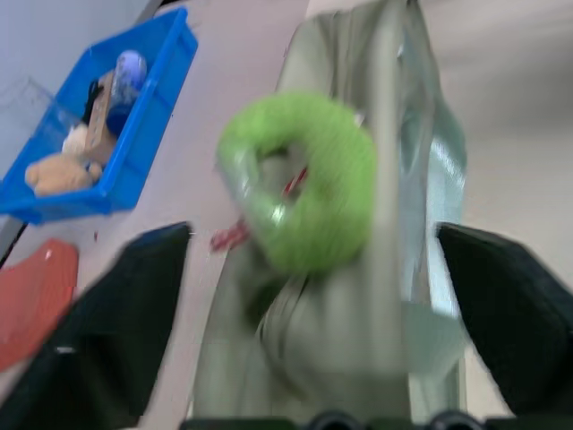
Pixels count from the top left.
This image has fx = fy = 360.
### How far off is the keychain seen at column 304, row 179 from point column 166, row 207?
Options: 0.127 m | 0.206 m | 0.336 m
0.336 m

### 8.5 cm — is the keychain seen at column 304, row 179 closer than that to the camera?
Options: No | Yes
No

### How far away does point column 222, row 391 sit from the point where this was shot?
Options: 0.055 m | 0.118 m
0.118 m

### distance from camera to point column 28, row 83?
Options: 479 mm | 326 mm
479 mm

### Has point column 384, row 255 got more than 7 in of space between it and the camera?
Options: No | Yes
No

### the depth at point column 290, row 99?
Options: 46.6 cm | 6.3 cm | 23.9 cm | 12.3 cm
12.3 cm

